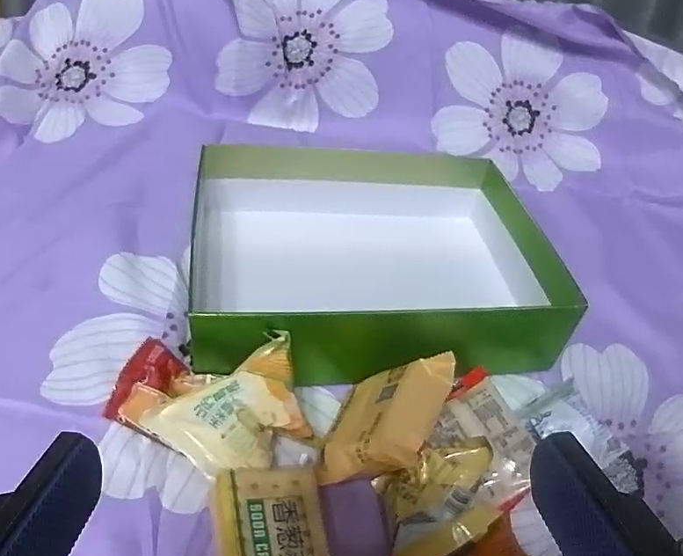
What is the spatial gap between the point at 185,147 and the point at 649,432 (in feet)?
1.687

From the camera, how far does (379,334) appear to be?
0.328 meters

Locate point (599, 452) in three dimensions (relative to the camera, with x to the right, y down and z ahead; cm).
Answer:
(16.4, 11.0, 30.3)

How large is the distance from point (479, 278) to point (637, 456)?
205 millimetres

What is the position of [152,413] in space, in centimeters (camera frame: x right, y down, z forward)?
(-10.7, 7.7, 28.8)

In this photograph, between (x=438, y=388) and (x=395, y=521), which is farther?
(x=438, y=388)

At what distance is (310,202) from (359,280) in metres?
0.095

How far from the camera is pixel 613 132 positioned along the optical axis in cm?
63.5

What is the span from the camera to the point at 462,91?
0.645 metres

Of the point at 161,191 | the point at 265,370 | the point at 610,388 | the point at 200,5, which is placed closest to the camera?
the point at 265,370

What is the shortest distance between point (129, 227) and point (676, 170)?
0.663m

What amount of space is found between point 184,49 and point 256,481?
0.540 metres

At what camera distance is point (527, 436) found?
1.011 feet

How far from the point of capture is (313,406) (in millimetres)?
344

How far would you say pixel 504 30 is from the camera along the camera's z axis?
2.044 feet

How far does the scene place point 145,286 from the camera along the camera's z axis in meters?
0.391

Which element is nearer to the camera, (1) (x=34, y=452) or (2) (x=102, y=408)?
(1) (x=34, y=452)

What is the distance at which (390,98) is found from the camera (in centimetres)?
65.0

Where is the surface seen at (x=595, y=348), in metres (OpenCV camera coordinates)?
(0.214, 0.059, 0.418)

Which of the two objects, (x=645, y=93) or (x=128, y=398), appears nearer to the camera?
(x=128, y=398)

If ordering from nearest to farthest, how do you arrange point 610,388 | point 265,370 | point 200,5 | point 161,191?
point 265,370 < point 610,388 < point 161,191 < point 200,5

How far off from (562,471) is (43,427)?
304 mm

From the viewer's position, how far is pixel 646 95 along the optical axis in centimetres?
62.6
